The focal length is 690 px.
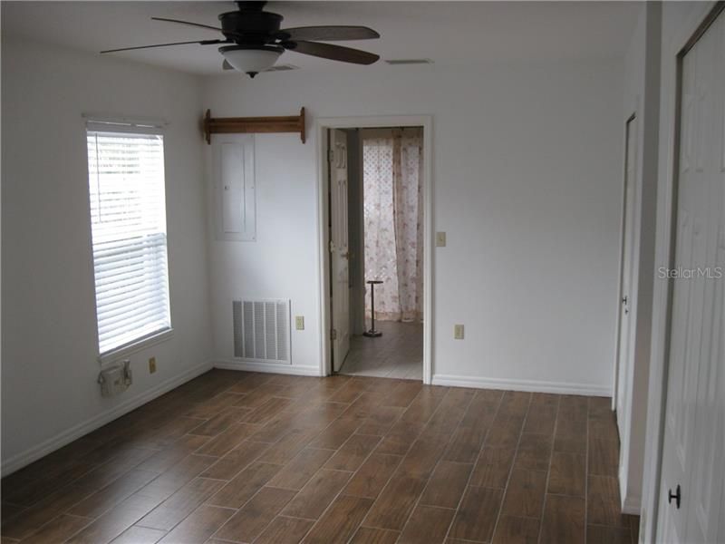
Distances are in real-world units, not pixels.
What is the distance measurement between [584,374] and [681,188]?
357 cm

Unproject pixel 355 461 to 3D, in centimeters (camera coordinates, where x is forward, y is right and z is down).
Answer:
(408, -4, 112)

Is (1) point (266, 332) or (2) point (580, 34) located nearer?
(2) point (580, 34)

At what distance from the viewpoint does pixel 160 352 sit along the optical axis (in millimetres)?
5336

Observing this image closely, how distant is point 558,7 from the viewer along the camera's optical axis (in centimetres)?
340

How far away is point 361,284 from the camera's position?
7320mm

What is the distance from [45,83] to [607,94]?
3.73 metres

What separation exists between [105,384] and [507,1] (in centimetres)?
347

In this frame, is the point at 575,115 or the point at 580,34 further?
the point at 575,115

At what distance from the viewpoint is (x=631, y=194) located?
434 centimetres

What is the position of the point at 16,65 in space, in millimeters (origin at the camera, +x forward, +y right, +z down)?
(3916, -1957, -1167)

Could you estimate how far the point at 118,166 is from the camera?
15.8 ft

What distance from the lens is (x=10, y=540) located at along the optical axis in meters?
3.21

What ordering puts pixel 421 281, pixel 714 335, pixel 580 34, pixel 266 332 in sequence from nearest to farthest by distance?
pixel 714 335 → pixel 580 34 → pixel 266 332 → pixel 421 281

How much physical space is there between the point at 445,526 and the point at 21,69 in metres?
3.39

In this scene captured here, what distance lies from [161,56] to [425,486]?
3.30 meters

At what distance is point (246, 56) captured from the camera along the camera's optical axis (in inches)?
130

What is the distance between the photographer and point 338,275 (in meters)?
5.93

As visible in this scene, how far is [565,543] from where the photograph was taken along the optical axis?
3.14 meters

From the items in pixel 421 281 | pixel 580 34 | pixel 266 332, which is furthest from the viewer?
pixel 421 281

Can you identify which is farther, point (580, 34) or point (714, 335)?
point (580, 34)

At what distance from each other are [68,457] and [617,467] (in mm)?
3237

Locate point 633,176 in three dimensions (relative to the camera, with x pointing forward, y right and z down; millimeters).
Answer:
(4141, 1619, -572)
